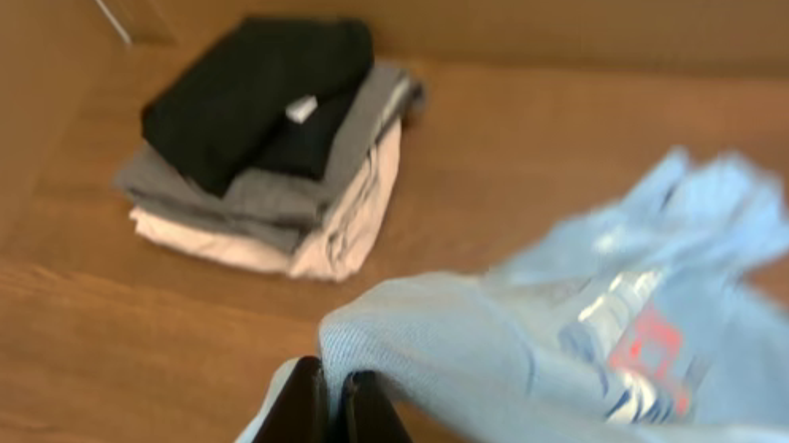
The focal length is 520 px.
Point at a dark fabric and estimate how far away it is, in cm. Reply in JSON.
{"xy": [278, 61], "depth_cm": 52.3}
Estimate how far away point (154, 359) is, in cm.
55.8
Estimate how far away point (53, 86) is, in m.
0.707
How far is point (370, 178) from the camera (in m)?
0.567
